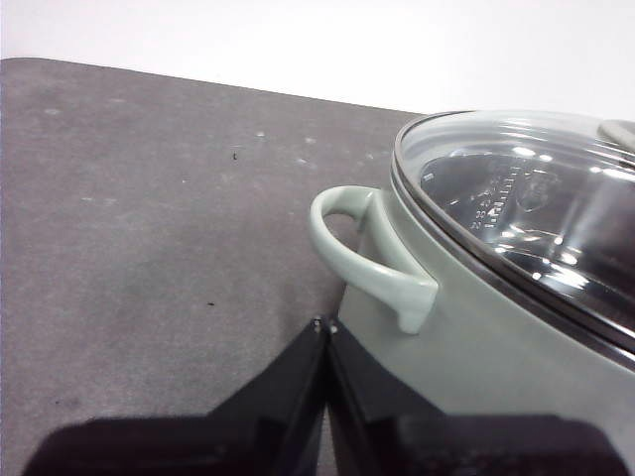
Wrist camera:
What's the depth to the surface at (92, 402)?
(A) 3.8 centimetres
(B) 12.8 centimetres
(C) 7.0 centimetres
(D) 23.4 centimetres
(D)

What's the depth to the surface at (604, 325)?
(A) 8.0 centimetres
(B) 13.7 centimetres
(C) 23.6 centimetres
(B)

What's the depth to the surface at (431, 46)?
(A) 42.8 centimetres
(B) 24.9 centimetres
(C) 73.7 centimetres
(C)

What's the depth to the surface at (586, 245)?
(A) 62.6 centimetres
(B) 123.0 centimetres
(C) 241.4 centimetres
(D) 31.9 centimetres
(D)

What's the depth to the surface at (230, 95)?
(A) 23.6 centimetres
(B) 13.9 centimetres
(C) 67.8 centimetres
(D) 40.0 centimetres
(C)

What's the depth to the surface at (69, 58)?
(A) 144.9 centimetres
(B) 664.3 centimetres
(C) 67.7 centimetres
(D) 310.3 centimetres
(C)

